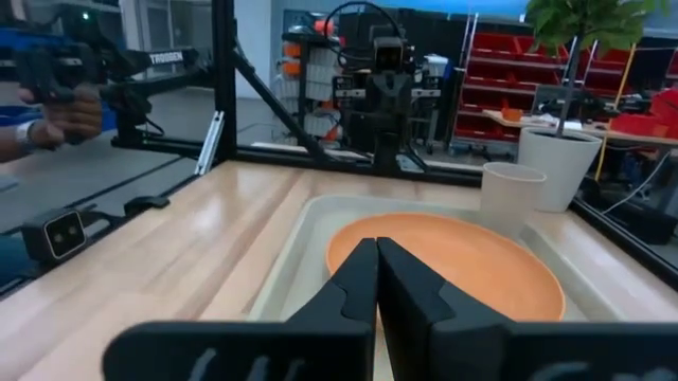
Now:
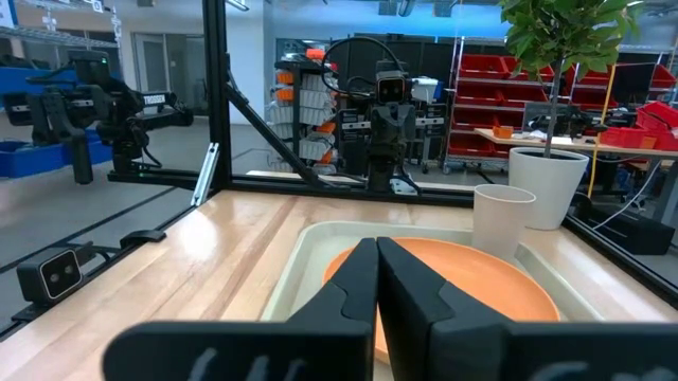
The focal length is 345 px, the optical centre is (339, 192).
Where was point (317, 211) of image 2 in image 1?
[321, 184]
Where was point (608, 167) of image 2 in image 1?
[616, 155]
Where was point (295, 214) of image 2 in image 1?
[299, 186]
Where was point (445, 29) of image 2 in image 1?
[458, 5]
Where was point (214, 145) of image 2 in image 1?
[219, 114]
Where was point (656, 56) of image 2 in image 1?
[676, 41]
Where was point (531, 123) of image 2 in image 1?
[541, 106]
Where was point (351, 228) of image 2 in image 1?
[355, 202]
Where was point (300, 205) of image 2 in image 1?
[304, 178]
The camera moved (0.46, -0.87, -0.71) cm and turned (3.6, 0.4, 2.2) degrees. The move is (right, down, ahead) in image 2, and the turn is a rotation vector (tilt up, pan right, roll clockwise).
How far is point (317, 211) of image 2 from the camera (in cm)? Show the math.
Match in image 1: (321, 184)
Lens distortion: small
Without the rotation = (321, 184) rotated by (-3.6, -0.4, -2.2) degrees = (319, 206)
Disparity in y = 206 - 211 = -5 px, too small to triangulate
Depth: about 67.0 cm
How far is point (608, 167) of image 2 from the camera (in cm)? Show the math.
Match in image 1: (616, 155)
Lens distortion: small
Without the rotation = (616, 155) rotated by (-3.6, -0.4, -2.2) degrees = (609, 167)
Disparity in x = 609 - 608 = 1 px, too small to triangulate
Depth: about 301.5 cm
